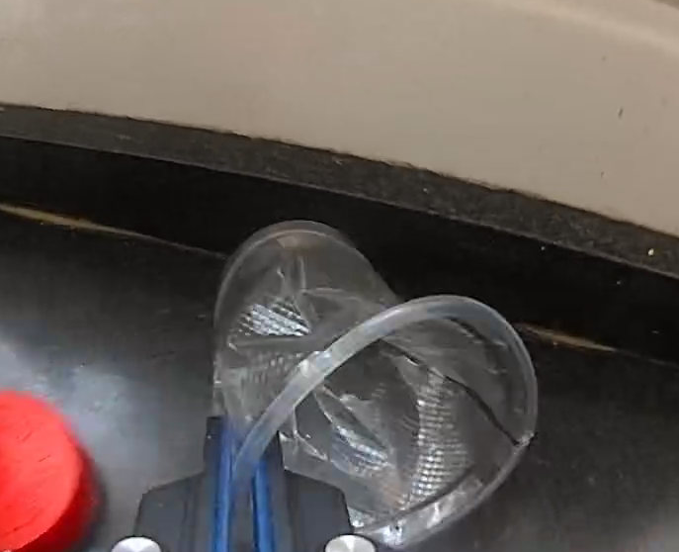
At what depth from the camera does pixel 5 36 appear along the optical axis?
6.95 inches

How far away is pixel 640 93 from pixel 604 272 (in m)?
0.057

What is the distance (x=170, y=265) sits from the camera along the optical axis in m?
0.207

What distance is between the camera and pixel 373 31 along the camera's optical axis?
6.08 inches

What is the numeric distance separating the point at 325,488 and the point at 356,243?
0.104 meters

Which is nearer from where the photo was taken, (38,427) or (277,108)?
(38,427)

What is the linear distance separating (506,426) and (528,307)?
0.057 metres

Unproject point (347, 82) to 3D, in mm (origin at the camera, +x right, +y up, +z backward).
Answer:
(3, 55, -169)

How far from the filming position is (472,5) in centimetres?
14.2

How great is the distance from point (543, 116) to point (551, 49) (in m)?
0.021

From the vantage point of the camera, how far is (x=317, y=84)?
6.76 inches

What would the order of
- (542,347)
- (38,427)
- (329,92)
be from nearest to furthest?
(38,427) < (329,92) < (542,347)

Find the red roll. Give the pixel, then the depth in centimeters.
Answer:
(16, 471), 13.8 centimeters

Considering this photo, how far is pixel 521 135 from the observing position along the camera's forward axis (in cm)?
16.7

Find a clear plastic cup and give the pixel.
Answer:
[377, 392]

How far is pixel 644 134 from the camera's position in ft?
0.509

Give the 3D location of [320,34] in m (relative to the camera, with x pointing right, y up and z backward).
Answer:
(-0.004, 0.066, -0.159)

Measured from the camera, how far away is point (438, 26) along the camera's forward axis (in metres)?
0.149

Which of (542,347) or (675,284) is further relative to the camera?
(542,347)
